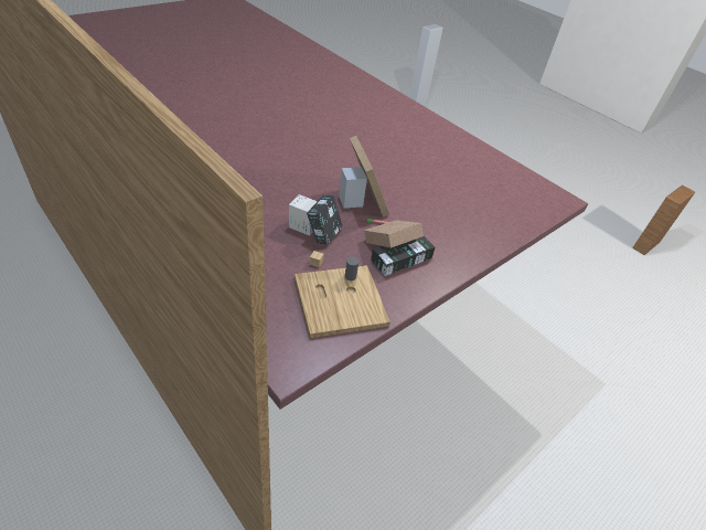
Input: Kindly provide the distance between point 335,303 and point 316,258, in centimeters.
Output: 12 centimeters.
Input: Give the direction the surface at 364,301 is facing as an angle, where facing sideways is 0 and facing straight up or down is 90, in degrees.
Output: 90 degrees.
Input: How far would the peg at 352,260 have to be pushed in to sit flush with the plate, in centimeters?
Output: 5 centimeters.
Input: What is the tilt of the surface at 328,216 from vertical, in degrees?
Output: 22 degrees.
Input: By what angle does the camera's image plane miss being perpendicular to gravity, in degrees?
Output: 46 degrees.
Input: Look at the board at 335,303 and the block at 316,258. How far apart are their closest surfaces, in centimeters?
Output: 2 centimeters.
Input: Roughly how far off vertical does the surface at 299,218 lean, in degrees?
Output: 0 degrees.
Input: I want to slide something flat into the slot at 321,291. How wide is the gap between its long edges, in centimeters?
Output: 2 centimeters.
